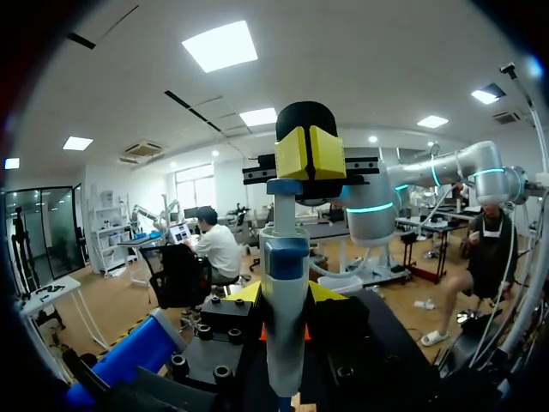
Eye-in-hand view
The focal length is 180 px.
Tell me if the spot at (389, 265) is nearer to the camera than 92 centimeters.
no
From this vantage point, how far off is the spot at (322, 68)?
157.2 centimeters
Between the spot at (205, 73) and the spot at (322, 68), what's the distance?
133.3 centimeters
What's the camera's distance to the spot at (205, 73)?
141.6 centimeters
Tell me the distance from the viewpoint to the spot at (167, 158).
368.2 centimeters
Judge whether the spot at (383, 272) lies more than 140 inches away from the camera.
no
